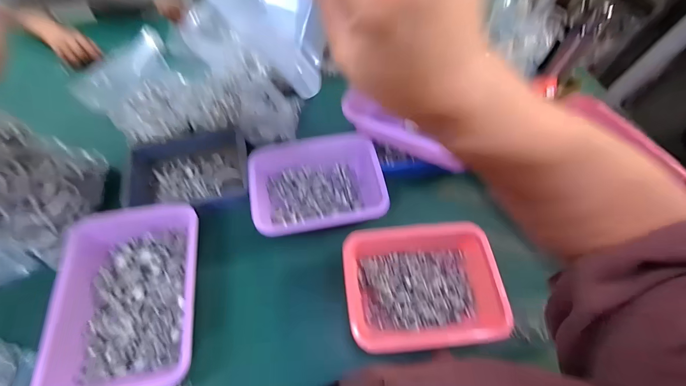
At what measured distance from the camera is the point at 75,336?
49.9 cm

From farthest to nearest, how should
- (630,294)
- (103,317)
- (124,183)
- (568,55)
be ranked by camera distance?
1. (568,55)
2. (124,183)
3. (103,317)
4. (630,294)

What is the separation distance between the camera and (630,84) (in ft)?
2.235

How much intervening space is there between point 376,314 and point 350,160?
0.334 meters

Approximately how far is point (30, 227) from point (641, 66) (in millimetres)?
1233

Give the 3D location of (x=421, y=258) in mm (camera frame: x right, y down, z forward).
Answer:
(155, 130, 595)

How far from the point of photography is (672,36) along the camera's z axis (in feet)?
1.849

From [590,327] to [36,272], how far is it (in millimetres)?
860

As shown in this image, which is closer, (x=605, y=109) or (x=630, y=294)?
(x=630, y=294)

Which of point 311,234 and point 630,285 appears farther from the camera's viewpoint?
point 311,234

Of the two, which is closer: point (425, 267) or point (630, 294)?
point (630, 294)

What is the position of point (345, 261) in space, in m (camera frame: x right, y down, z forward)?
(0.005, 0.124, 0.548)

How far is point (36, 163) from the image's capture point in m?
0.525

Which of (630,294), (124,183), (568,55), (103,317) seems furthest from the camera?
(568,55)

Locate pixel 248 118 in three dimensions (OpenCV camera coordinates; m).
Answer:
(-0.215, -0.169, 0.691)

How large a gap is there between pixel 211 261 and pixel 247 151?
0.240 meters

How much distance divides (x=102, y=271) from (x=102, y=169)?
0.221 meters

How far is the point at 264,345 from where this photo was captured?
58.4cm

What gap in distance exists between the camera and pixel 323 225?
0.635 m

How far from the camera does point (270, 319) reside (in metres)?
0.605

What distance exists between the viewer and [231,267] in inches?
23.40

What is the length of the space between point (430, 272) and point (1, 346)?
763mm

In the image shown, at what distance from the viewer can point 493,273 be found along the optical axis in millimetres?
528
